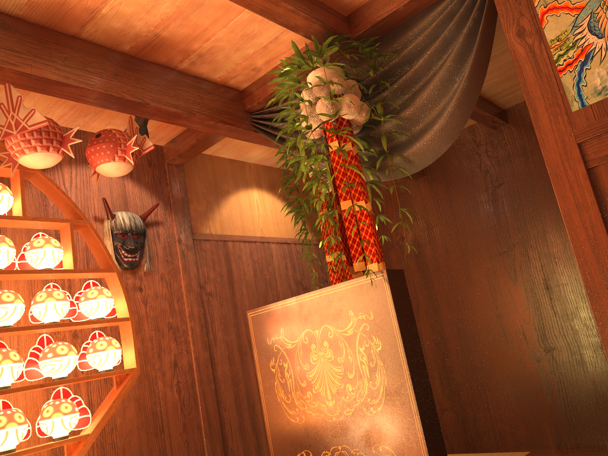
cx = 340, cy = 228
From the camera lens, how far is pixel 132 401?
9.35 feet

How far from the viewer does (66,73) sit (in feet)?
7.32

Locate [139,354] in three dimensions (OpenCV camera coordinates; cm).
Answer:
(-114, 71, 296)

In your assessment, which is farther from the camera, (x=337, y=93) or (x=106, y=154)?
(x=337, y=93)

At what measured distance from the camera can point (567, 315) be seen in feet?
12.4

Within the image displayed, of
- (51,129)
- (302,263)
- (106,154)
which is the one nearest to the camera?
(51,129)

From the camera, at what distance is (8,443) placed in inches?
72.5

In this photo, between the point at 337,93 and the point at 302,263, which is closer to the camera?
the point at 337,93

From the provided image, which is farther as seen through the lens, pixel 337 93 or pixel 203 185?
pixel 203 185

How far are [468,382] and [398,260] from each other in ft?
3.88

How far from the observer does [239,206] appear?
12.8 feet

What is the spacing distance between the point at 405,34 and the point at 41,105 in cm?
193

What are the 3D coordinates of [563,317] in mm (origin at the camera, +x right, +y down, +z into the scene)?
(1608, 646, 3795)

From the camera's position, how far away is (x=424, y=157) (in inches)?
92.8

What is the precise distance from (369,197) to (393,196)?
2304 millimetres

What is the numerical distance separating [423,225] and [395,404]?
105 inches

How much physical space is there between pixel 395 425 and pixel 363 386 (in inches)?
7.7

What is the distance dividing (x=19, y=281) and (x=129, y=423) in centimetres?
93

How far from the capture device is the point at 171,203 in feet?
11.3

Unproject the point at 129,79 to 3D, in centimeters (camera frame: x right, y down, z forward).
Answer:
(-99, -70, 247)

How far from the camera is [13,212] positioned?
7.09ft

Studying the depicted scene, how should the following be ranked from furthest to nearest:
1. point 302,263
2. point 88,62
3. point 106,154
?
point 302,263 > point 88,62 > point 106,154

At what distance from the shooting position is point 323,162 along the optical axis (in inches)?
105
